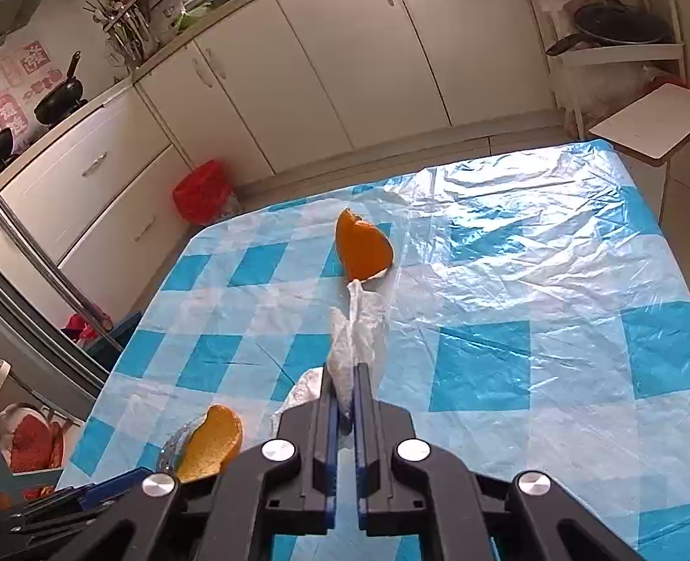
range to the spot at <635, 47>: 58.5 cm
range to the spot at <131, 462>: 25.2 cm
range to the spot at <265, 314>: 31.3 cm
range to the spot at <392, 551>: 14.5 cm
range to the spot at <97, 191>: 115.8 cm
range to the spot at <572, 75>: 74.0 cm
